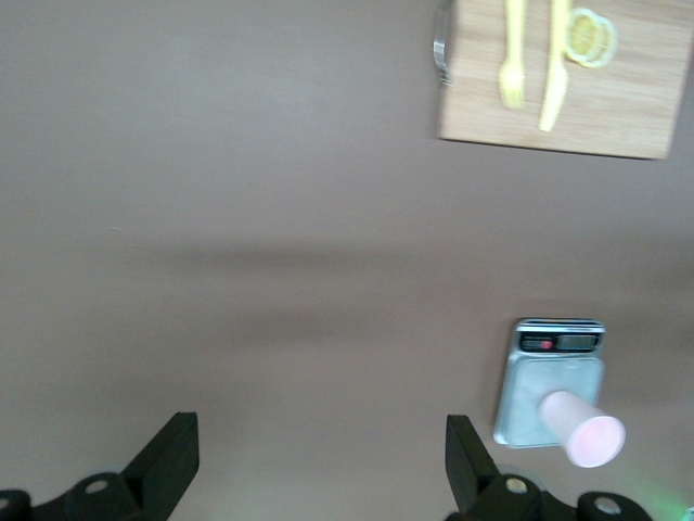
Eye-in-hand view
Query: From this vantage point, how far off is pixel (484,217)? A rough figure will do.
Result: ~567 mm
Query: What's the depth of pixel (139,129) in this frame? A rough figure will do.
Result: ~467 mm
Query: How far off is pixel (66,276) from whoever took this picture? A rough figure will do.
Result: ~490 mm
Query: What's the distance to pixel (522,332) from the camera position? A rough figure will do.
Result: ~595 mm
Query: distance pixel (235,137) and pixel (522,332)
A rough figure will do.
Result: ~462 mm
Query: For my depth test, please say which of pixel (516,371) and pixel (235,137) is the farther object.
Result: pixel (516,371)
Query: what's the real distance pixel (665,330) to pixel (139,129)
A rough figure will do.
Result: ~810 mm
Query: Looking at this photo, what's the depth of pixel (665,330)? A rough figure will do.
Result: ~668 mm
